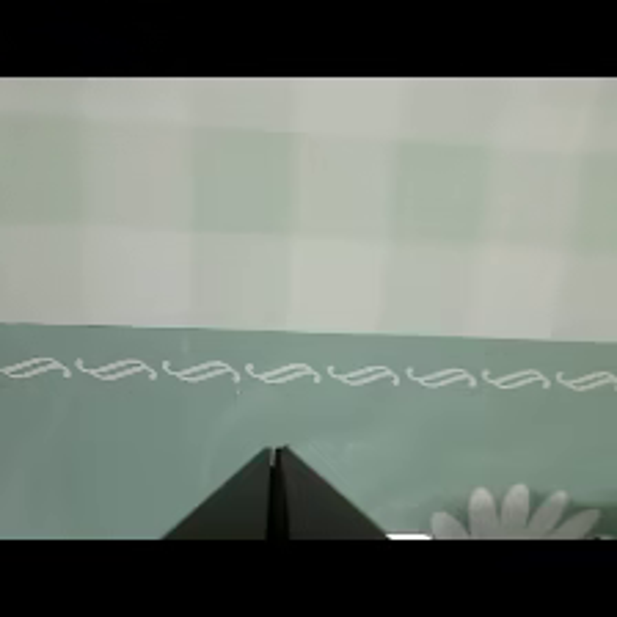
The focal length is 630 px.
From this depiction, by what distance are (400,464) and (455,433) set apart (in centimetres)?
3.0

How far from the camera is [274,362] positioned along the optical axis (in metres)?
0.280

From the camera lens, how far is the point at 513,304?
0.929ft

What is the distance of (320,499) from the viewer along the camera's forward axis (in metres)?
0.152

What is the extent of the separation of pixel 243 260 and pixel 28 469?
135 mm

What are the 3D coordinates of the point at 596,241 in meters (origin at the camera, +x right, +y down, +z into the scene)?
(0.145, -0.045, 0.279)

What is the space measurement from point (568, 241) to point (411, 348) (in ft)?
0.270

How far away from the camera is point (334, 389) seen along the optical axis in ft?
0.941

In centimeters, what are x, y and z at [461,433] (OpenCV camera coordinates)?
(9.2, 4.3, 29.9)

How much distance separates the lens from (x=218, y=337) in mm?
275

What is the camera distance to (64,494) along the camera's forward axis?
0.289m

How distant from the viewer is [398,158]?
260 millimetres

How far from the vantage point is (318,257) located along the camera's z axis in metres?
0.268

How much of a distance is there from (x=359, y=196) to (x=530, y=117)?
0.077m

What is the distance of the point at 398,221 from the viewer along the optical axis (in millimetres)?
267

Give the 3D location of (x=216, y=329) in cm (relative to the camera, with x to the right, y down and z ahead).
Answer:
(-2.2, -0.6, 27.3)

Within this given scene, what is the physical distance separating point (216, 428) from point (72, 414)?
2.50 inches

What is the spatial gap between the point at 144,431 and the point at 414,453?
0.127 m
